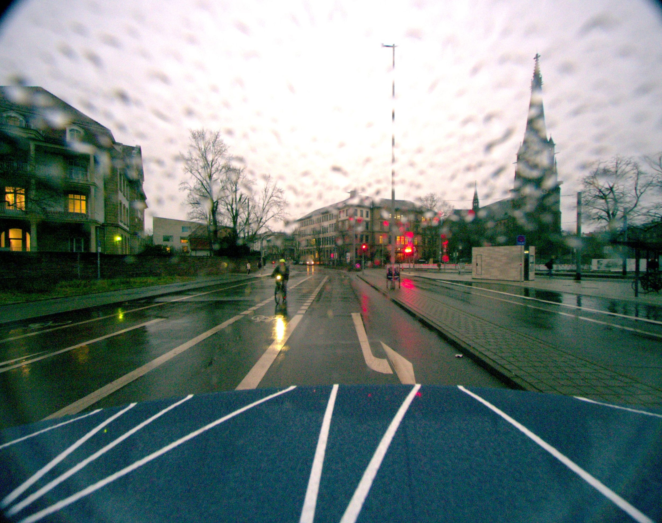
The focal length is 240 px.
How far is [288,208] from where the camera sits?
3635cm

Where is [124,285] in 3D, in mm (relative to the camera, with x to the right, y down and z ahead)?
(-12971, 1544, 15662)

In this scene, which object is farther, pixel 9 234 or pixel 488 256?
pixel 9 234

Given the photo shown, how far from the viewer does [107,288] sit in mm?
14368

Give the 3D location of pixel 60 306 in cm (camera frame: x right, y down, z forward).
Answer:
(-1044, 174, 967)

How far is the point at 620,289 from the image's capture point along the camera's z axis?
1379 centimetres

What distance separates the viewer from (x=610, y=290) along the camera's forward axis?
13588 mm

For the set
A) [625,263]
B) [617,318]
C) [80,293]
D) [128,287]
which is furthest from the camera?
[625,263]

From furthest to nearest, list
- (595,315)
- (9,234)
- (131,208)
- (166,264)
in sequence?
(131,208)
(9,234)
(166,264)
(595,315)

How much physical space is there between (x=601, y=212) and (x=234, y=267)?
6094 cm

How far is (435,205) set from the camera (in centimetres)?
6529

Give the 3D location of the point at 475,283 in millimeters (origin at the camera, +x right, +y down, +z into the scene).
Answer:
(10866, 1616, 17828)

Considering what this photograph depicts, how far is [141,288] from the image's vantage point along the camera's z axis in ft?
48.7

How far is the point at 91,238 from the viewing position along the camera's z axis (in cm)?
3089

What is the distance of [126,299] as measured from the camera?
37.6 ft

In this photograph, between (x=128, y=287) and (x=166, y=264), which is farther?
(x=166, y=264)

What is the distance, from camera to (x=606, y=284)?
16358 mm

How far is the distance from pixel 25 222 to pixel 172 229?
5392 centimetres

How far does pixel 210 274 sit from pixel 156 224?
62.5 metres

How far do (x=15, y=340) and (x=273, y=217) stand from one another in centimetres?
3289

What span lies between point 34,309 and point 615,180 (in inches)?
2753

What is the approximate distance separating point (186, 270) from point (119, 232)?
45.3ft

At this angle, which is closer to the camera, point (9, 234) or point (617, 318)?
point (617, 318)
